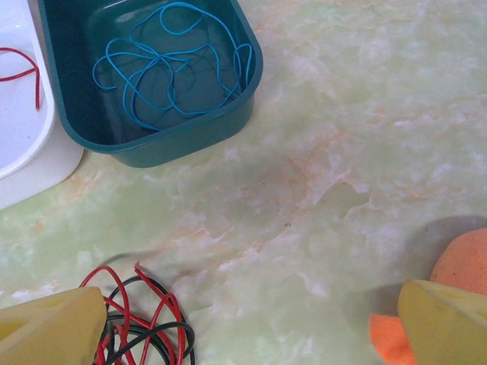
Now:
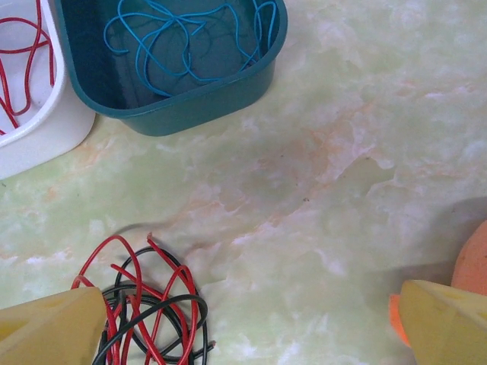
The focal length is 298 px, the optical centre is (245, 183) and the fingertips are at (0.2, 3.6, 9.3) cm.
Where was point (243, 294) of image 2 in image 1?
[230, 320]
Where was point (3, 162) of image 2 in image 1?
out of view
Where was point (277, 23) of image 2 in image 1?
[253, 63]
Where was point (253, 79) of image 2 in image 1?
[234, 112]
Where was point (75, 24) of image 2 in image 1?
[65, 63]
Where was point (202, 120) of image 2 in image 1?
[187, 151]
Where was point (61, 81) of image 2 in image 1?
[51, 120]
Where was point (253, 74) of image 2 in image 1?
[235, 108]
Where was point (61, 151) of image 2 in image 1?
[49, 185]
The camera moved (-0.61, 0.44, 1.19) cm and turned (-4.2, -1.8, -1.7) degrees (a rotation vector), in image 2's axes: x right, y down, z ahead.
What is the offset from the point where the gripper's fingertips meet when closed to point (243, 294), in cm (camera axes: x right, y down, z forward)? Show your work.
Match in image 1: (230, 320)
Lens distortion: small
Without the rotation = (230, 320) rotated by (4.2, 1.8, 1.7) degrees = (236, 294)
Disparity in x = 236 - 243 = -7 px, too small to triangulate
Depth by eye ≈ 22.6 cm
Right of the camera = (x - centre x) * depth / focal length = (243 - 245) * 22.6 / 298 = -0.2 cm
Down from the camera = (y - centre y) * depth / focal length = (294 - 183) * 22.6 / 298 = 8.4 cm
From the fingertips = (right, down, depth) - fingertips = (-0.2, 8.4, 22.6) - (0.2, 3.6, 9.3) = (-0.4, 4.8, 13.3) cm
Would closing now pinch that exact spot? no
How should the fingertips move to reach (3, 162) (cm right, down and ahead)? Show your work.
Match in image 1: out of view, so can't triangulate
Depth by eye ≈ 23.3 cm
Right of the camera ≈ -19.3 cm
Down from the camera ≈ -1.6 cm
From the fingertips = (right, down, depth) - fingertips = (-19.3, -1.6, 23.3) - (0.2, 3.6, 9.3) = (-19.5, -5.2, 14.0) cm
Would closing now pinch that exact spot? no
